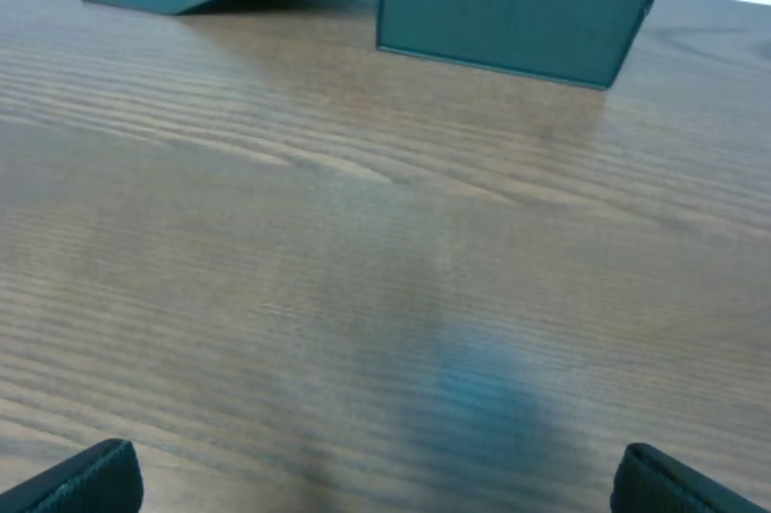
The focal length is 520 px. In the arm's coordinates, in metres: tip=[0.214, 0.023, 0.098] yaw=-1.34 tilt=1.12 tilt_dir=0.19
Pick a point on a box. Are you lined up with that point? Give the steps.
Box: at (558, 40)
Going straight down, the gripper lands: below the image
Offset right in the image: about 0.139 m
Offset up in the image: about 0.338 m
Image right, in the arm's axes = (cos(yaw), sin(yaw)) = (cos(-1.34), sin(-1.34)) = (0.229, -0.973)
Image up, in the arm's axes = (-sin(yaw), cos(yaw)) = (0.973, 0.229)
Move = offset right * image right + offset up * image up = 0.139 * (0.229, -0.973) + 0.338 * (0.973, 0.229) = (0.361, -0.058) m
Target = tip + move = (0.214, 0.023) + (0.361, -0.058) = (0.575, -0.035) m
Distance to move = sqrt(0.361^2 + (-0.058)^2) = 0.366 m
Lined up (within 0.02 m)? 0.366 >= 0.02, so no
